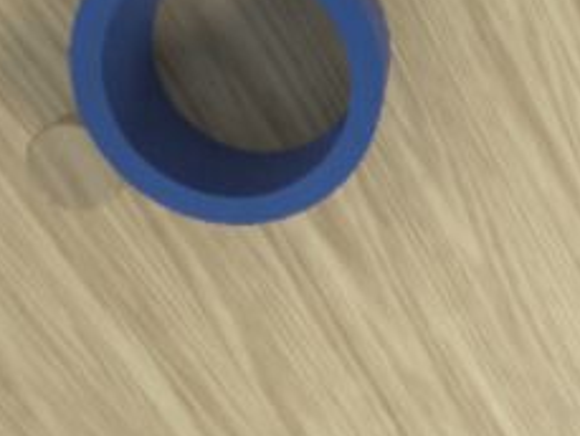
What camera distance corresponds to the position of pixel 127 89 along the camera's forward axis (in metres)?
0.28

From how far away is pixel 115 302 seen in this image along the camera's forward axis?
1.130 feet

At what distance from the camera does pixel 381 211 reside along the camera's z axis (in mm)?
310

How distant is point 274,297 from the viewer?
1.090 ft

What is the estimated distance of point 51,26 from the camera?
0.996 feet

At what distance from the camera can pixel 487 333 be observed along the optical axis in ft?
1.06

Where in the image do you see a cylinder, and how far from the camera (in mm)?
(72, 166), 289 mm

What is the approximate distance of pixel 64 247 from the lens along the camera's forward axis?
0.34 m

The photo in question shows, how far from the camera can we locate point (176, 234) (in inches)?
12.92
